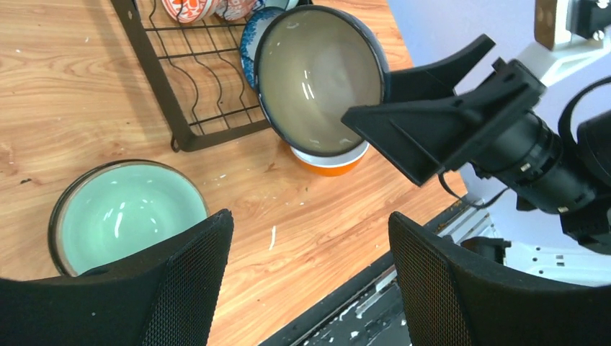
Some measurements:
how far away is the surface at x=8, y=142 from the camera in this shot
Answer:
0.292 m
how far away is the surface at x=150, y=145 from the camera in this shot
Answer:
0.366 m
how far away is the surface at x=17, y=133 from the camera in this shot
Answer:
0.297 m
